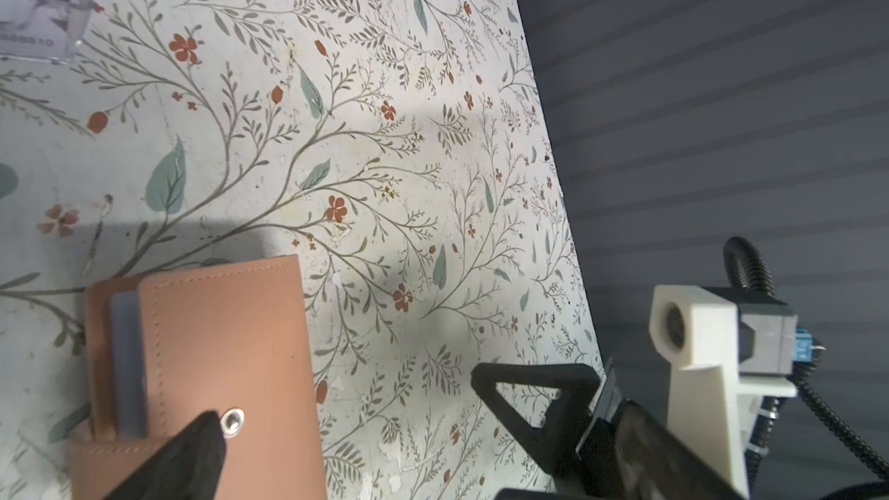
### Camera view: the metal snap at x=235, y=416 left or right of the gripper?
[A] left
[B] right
A

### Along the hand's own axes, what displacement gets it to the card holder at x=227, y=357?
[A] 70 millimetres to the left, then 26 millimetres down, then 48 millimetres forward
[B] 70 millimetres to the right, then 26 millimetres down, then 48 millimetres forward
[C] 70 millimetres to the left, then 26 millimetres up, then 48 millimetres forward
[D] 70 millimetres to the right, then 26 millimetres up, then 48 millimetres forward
A

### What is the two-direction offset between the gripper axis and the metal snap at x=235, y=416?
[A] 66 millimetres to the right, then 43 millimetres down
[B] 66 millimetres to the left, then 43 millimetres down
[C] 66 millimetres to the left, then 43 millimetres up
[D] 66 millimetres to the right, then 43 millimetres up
B

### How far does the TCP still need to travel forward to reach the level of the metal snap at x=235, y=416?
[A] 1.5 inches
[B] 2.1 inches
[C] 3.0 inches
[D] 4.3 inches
A

